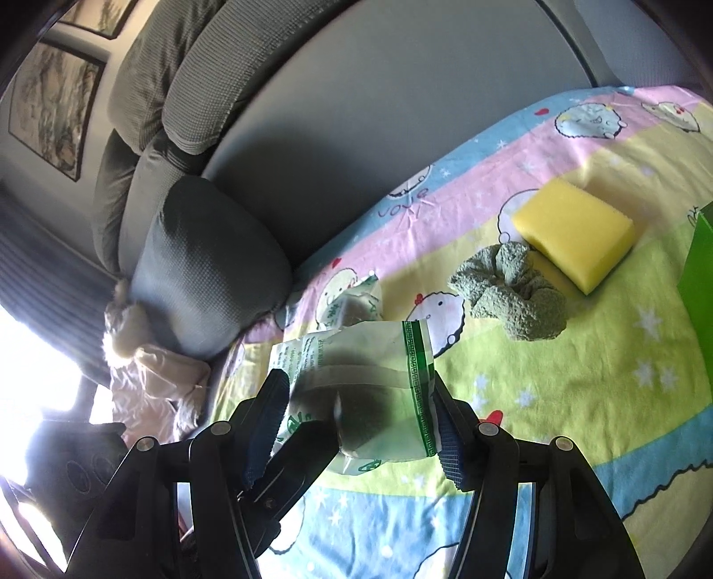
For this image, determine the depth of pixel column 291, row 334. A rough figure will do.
From the viewpoint of this photo, pixel column 291, row 334 is 46 centimetres away.
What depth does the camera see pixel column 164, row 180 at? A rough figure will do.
The picture puts pixel column 164, row 180 at a depth of 48 centimetres.
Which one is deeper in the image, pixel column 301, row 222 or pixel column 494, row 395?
Ranking pixel column 494, row 395 and pixel column 301, row 222 by depth, the farther comes out as pixel column 301, row 222.
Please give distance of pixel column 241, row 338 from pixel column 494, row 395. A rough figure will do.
The real-world distance between pixel column 241, row 338 and pixel column 494, row 395 is approximately 54 centimetres.
